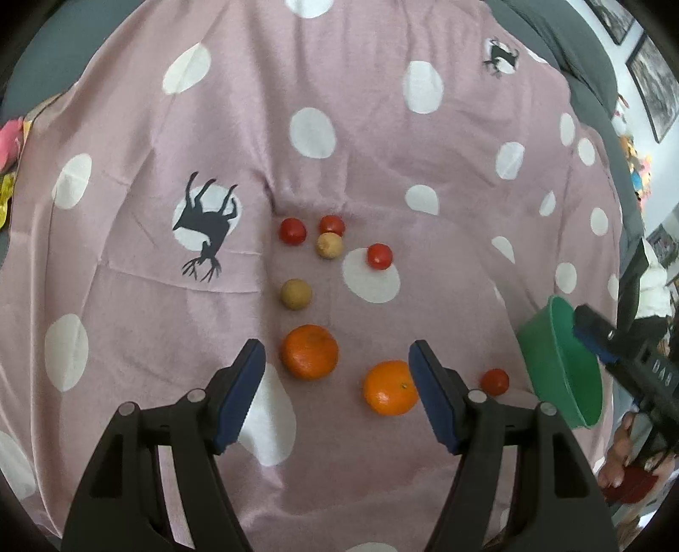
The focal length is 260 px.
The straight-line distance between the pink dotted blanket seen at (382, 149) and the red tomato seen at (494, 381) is 322mm.
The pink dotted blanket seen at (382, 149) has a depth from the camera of 326mm.
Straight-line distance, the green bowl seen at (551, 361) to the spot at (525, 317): 164mm.
